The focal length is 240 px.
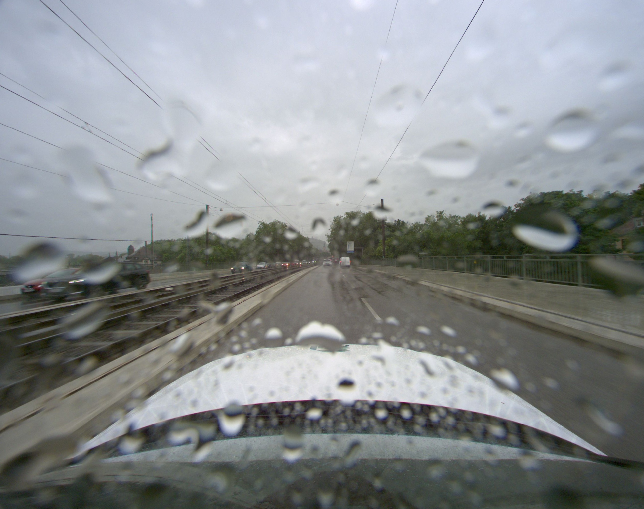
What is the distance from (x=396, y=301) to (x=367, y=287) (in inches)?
146

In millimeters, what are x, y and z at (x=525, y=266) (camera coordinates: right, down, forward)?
(9176, 598, 11139)

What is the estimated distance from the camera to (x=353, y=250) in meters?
66.3

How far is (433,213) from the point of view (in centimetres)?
5381

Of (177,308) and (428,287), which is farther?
(428,287)

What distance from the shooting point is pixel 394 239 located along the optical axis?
5714cm

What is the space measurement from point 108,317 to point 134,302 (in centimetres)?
222

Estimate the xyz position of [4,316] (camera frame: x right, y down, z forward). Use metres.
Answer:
(-8.81, 1.71, 6.59)

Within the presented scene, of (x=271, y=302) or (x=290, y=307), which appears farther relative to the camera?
(x=271, y=302)

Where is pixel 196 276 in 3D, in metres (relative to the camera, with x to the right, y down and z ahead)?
(-15.83, 2.78, 29.45)

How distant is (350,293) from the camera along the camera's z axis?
9622mm

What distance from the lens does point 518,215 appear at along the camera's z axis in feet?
151

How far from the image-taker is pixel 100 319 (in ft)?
19.1

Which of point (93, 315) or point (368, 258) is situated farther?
point (368, 258)

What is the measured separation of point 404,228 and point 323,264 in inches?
904

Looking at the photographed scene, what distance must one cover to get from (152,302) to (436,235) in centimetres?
4825

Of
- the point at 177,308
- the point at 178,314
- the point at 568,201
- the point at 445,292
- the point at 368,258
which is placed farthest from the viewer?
the point at 368,258

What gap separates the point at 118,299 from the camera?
912 centimetres

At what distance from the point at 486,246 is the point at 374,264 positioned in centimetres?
2653

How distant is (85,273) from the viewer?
444 inches

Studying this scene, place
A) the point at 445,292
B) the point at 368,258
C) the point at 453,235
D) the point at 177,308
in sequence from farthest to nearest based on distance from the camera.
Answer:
the point at 368,258 → the point at 453,235 → the point at 445,292 → the point at 177,308

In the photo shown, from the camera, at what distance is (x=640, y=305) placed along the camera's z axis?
5621mm

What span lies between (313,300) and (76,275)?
1144cm
